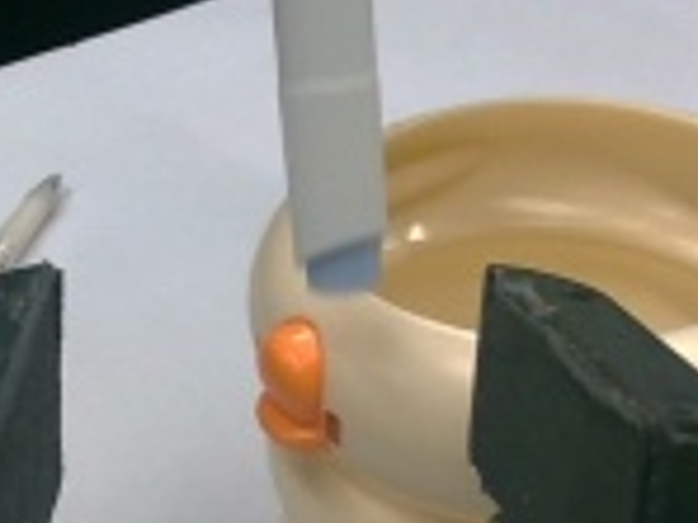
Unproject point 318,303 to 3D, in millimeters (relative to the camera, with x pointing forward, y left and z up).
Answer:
(161, 5, -7)

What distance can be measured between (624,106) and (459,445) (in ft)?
0.304

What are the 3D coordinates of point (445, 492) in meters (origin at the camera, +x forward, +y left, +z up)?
(0.152, -0.013, -0.034)

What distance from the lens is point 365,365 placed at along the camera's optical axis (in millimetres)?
152

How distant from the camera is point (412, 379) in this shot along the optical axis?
5.78 inches

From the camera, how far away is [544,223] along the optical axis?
0.224 metres

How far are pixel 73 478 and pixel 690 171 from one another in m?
0.166

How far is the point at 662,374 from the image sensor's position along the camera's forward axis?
8.9cm

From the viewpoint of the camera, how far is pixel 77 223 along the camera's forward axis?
1.231 ft

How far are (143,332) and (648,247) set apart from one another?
160 mm

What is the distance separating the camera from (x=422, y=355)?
0.486ft

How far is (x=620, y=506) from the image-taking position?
0.081 m

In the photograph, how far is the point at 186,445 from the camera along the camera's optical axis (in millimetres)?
273

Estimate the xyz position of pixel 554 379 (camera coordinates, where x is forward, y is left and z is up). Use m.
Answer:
(0.093, -0.017, -0.010)

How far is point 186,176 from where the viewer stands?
40.1cm

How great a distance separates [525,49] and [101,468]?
29.3 cm
